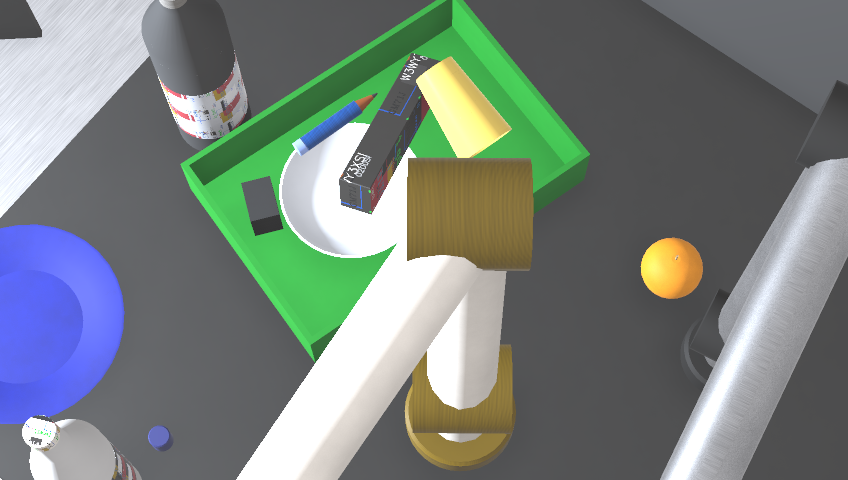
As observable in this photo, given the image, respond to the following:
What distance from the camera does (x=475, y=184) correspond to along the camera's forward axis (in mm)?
1169

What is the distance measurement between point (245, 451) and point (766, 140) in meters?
0.706

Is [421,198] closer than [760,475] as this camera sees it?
Yes

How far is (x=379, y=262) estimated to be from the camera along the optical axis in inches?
66.70

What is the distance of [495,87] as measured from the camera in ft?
5.803

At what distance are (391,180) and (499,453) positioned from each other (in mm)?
343

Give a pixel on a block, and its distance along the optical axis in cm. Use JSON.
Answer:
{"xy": [262, 205], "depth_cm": 166.9}

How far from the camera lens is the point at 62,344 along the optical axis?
5.455 feet

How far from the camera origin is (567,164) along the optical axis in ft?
5.433

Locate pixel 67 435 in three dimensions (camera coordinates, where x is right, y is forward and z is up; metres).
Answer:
(-0.331, 1.374, -0.182)

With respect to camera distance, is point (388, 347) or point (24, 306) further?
point (24, 306)

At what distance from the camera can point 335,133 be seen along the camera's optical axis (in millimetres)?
1709

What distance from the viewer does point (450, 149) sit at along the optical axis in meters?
1.742

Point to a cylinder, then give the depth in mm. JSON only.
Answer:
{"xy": [160, 438], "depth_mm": 1604}

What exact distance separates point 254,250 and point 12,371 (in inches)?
11.86

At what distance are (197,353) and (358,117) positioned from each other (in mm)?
339

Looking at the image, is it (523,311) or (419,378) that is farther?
(523,311)

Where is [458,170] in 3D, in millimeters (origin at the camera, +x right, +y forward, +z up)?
(28, 1179, 55)

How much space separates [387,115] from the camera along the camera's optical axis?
165.4cm
